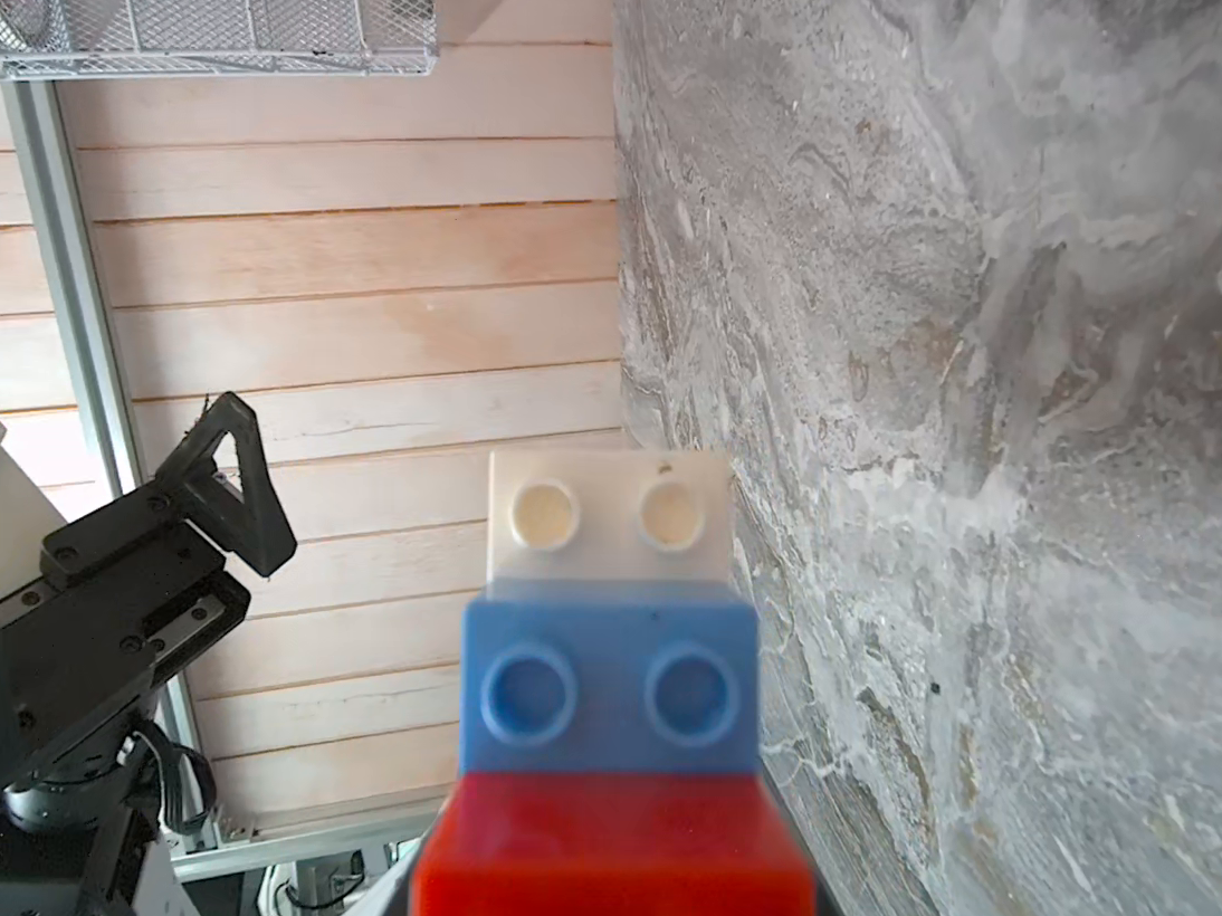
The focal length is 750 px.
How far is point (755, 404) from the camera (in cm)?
35.3
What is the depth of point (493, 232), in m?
0.640
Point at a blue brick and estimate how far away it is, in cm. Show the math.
Location: (607, 671)
Edge pixels: (463, 676), (757, 679)
Apparent size = √((757 − 463)² + (679 − 676)²) = 294 px
Physical size ≈ 2.8 cm
Depth = focal length × physical size / apparent size = 750 × 2.8 / 294 = 7.1 cm
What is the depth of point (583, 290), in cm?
66.9
